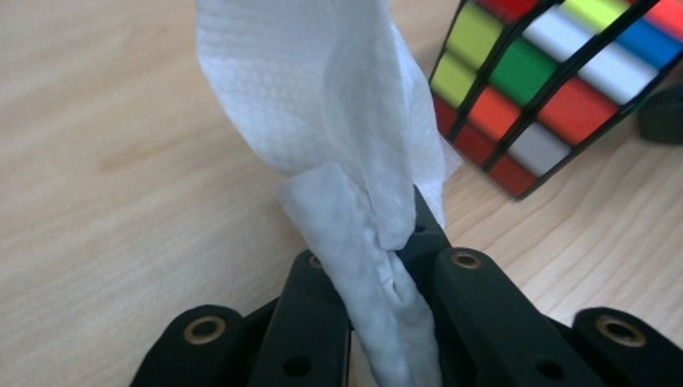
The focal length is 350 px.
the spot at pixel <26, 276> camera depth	0.113 meters
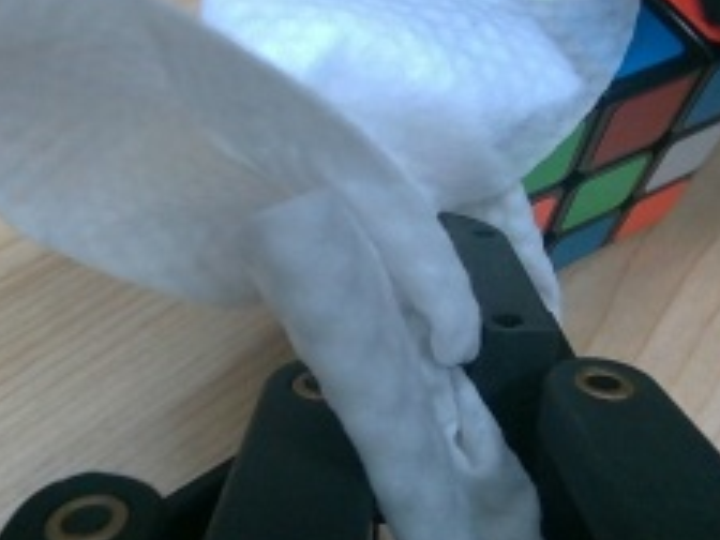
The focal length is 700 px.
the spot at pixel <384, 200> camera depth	0.076 meters
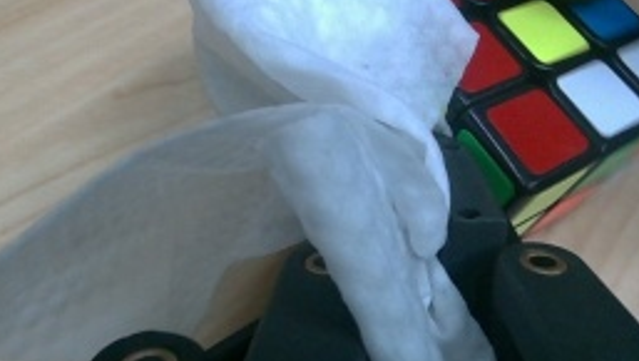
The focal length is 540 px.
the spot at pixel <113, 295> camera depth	0.102 meters
